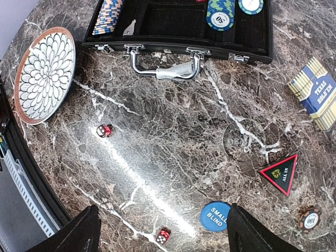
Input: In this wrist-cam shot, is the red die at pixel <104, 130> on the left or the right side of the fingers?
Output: Left, I think.
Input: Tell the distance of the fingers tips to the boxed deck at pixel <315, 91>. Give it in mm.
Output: About 249 mm straight-line.
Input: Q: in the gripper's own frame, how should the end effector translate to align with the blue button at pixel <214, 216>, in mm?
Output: Approximately 72 mm right and 126 mm down.
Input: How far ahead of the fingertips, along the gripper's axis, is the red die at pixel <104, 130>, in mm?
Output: 175 mm forward.
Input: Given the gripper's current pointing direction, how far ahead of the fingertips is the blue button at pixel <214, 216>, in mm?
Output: 88 mm in the pointing direction.
